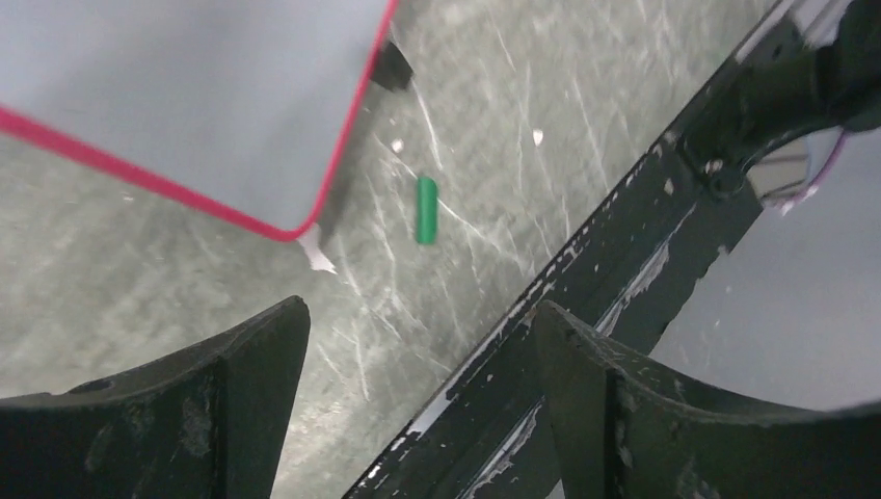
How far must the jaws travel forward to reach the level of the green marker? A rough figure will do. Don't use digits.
thirteen centimetres
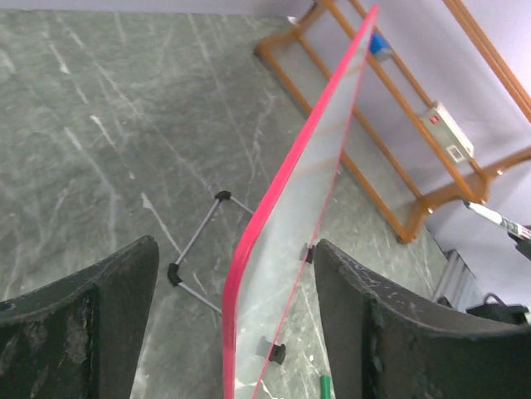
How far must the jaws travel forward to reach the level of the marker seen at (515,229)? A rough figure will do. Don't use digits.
eleven centimetres
